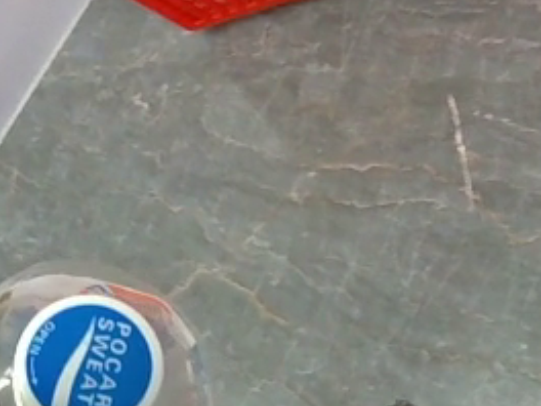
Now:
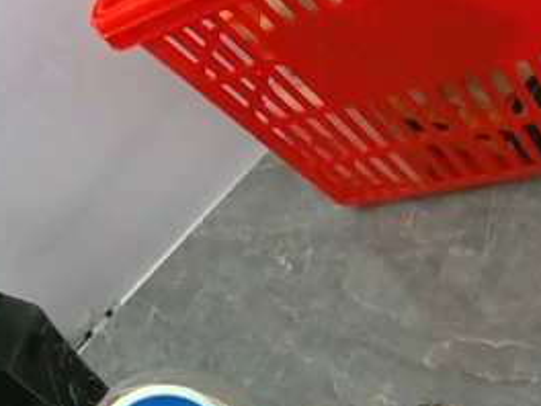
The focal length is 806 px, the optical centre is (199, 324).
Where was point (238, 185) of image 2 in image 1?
[82, 18]
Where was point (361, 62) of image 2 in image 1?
out of view
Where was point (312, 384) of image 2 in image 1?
[183, 234]
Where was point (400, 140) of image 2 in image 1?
out of view
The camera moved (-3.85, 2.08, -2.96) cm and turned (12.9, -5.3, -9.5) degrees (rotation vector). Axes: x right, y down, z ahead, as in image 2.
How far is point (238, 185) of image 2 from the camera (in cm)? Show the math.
In image 1: (82, 18)
Lens distortion: small
Without the rotation = (82, 18) rotated by (-12.9, 5.3, 9.5) degrees = (196, 205)
Disparity in x = 196 - 238 = -42 px
Pixels from centre = 196 - 199 = -3 px
Depth = (focal length * move right - pixels from centre * move ahead) / disparity = (806 * (-3.85) - (-3) * (-2.96)) / (-42) = (-3103.1 - 8.88) / (-42) = -3111.98 / (-42) = 74.1 cm
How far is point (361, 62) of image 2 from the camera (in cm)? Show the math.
In image 1: out of view, so can't triangulate
Depth: about 45.2 cm
